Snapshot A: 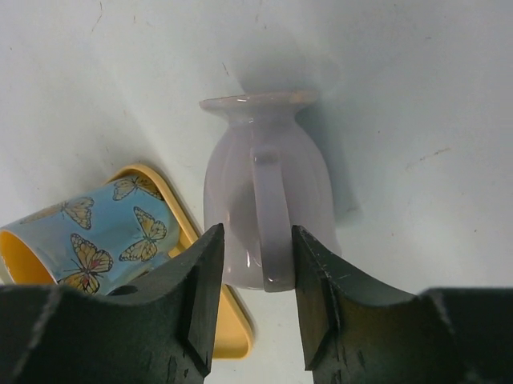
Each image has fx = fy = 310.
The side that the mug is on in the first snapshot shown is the left.
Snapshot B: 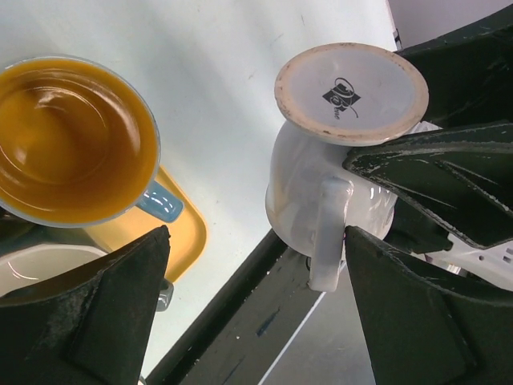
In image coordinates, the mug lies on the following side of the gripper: left.
